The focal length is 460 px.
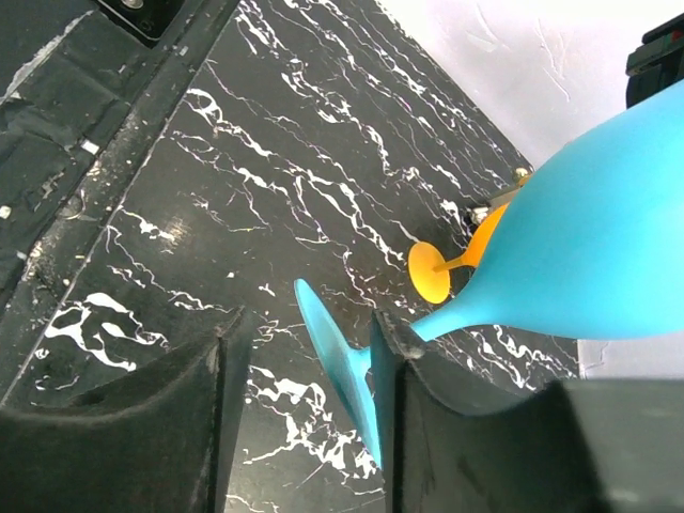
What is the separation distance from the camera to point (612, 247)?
0.460ft

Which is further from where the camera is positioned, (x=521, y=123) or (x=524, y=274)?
(x=521, y=123)

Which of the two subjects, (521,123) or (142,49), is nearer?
(142,49)

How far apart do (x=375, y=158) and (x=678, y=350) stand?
0.531m

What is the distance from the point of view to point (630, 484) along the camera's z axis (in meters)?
0.038

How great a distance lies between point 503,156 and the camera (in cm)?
80.0

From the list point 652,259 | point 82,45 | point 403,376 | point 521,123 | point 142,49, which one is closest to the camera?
point 403,376

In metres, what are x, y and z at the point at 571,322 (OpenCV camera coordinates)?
(0.077, 0.022, 0.156)

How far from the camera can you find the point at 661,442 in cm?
3.6

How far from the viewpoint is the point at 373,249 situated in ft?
1.629

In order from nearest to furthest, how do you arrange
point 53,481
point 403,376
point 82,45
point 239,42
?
point 53,481 → point 403,376 → point 82,45 → point 239,42

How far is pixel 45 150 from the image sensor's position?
0.306 m

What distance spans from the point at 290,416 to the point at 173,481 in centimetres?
28.5

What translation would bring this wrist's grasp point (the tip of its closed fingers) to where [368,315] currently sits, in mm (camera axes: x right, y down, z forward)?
(36, 40, 311)

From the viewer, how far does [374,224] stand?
20.12 inches

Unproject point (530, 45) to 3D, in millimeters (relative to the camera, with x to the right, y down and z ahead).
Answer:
(290, -325, 718)

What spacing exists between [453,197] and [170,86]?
39.7 centimetres

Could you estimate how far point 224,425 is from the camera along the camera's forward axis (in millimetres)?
122

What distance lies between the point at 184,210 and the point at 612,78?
2.337ft

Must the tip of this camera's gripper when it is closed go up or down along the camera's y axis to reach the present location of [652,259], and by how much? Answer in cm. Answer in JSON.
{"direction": "up", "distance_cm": 1.8}

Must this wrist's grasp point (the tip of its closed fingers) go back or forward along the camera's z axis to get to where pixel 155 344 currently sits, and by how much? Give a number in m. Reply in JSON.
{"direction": "forward", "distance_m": 0.164}

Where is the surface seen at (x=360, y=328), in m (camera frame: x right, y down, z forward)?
(0.018, 0.069, 0.447)

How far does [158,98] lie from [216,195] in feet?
0.301

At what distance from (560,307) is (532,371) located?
0.546 m

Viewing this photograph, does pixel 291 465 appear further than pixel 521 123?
No

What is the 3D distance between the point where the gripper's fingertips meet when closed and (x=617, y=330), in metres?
0.102

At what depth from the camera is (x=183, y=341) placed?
10.7 cm
